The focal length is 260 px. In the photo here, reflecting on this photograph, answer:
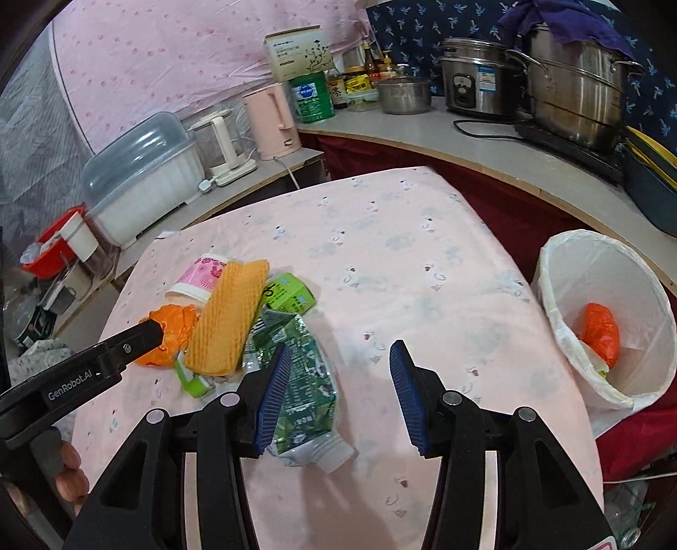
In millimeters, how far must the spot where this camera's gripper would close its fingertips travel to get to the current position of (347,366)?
101

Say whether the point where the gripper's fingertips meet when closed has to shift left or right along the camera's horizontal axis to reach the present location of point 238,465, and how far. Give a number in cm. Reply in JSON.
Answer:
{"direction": "left", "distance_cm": 2.9}

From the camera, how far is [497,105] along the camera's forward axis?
50.9cm

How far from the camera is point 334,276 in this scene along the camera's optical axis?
11.96 inches

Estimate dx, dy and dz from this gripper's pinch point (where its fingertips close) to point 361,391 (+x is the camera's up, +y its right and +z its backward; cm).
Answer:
(-5.2, 1.7, -7.6)

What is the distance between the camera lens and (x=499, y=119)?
1.771ft

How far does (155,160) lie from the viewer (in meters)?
0.53

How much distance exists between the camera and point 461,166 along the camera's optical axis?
0.42m

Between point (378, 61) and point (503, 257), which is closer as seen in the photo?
point (503, 257)

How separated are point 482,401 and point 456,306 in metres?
0.10

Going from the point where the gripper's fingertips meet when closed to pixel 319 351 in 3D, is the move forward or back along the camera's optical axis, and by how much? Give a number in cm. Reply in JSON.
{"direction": "forward", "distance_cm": 7.7}

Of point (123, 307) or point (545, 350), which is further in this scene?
point (123, 307)

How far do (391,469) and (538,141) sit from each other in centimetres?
64.3

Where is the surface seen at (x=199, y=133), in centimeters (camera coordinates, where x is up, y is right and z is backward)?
(45.7, -42.6, -61.0)

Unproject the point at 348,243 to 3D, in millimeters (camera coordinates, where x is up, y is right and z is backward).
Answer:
(54, 11, -339)

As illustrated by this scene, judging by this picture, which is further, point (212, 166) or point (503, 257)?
point (212, 166)

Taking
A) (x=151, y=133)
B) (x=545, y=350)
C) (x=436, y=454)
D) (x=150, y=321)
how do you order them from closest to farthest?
(x=436, y=454), (x=150, y=321), (x=545, y=350), (x=151, y=133)

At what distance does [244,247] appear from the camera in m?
0.39

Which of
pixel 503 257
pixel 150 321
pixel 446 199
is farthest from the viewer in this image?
pixel 446 199

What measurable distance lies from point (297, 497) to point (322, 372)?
0.353ft

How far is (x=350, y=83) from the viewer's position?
0.83 metres

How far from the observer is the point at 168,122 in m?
0.55

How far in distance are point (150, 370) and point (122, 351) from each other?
213 mm

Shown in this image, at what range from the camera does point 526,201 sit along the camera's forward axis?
35.7 centimetres

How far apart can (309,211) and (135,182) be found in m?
0.55

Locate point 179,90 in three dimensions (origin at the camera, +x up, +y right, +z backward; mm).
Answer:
(659, -546, -577)

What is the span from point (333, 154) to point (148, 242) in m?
0.66
